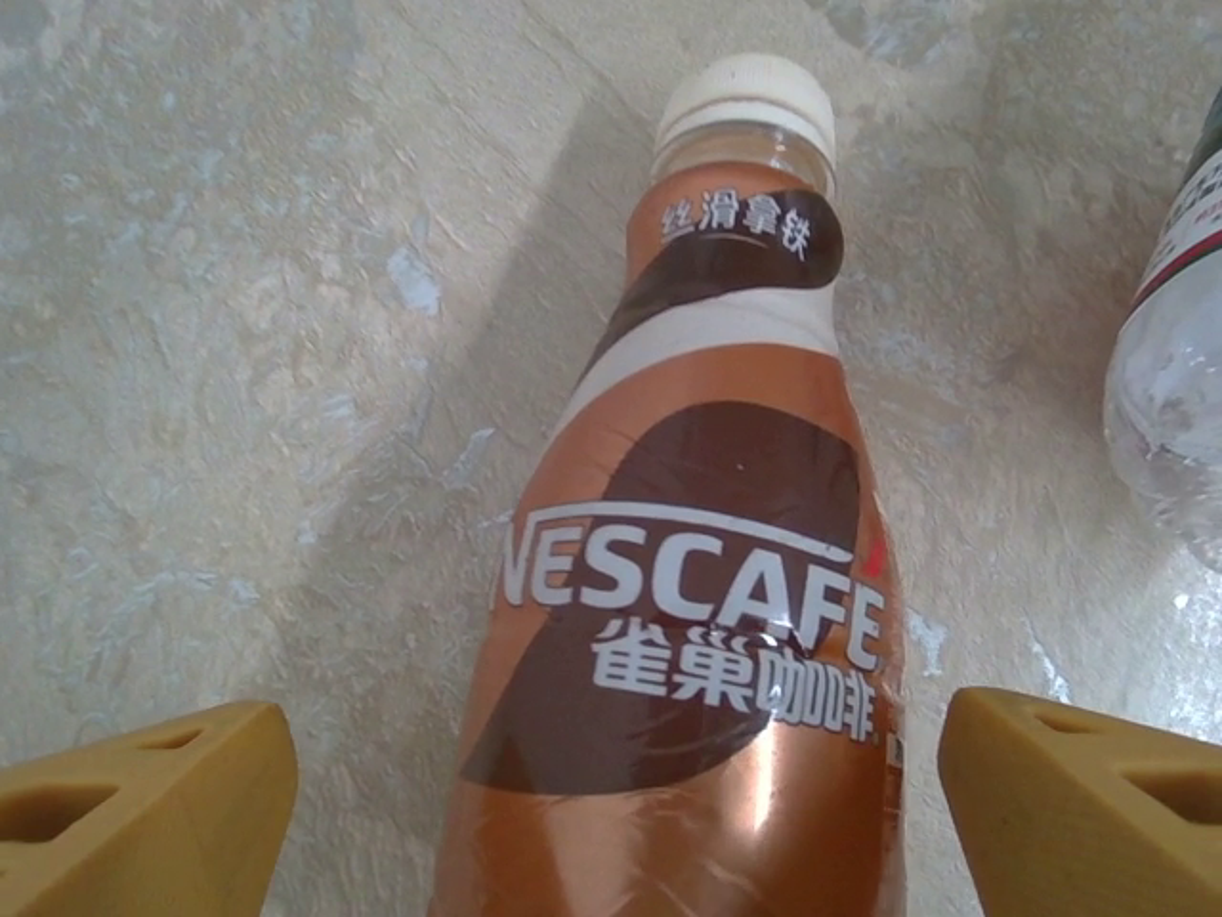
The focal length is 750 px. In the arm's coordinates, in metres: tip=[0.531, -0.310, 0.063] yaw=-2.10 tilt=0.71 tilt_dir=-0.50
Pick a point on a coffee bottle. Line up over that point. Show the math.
Coffee bottle: at (699, 574)
Where the gripper would land: (609, 725)
Offset right in the picture ≈ 0.010 m
Offset up in the picture ≈ 0.017 m
Picture right, in the arm's axes = (cos(yaw), sin(yaw)) = (cos(-2.10), sin(-2.10)) = (-0.505, -0.863)
Picture up, in the arm's axes = (-sin(yaw), cos(yaw)) = (0.863, -0.505)
Move = offset right × picture right + offset up × picture up = 0.010 × (-0.505, -0.863) + 0.017 × (0.863, -0.505) = (0.010, -0.017) m
New position = tip + move = (0.531, -0.310) + (0.010, -0.017) = (0.541, -0.327) m
Length of the move = √(0.010² + (-0.017)²) = 0.01972 m
Lined up before the move (within 0.02 m)? 0.01972 < 0.02, so yes
